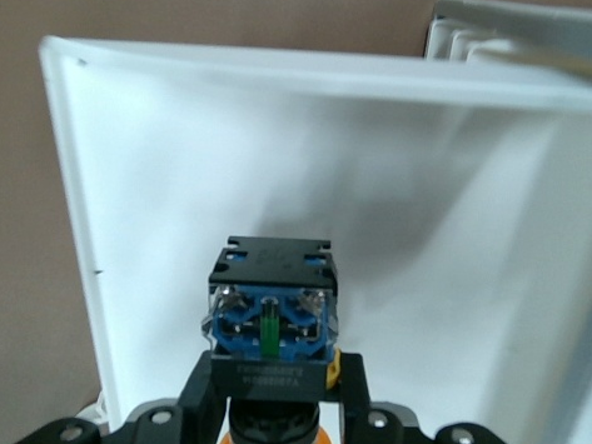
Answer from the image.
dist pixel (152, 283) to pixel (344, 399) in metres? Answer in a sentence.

It comes to 0.123 m.

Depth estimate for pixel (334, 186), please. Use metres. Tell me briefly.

Around 0.200 m.

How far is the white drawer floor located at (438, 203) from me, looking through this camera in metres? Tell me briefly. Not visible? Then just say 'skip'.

About 0.192 m.

